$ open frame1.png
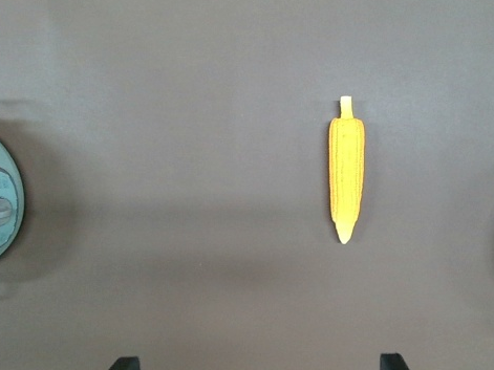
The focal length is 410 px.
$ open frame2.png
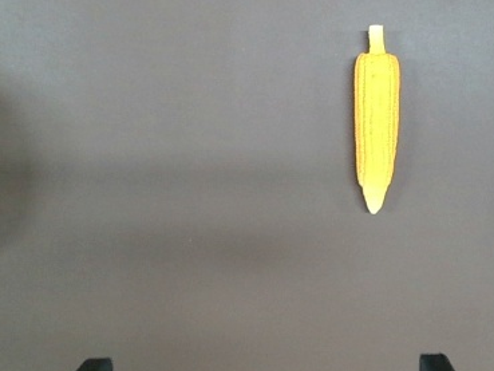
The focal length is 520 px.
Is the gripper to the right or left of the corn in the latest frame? Left
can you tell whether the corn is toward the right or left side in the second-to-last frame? Right
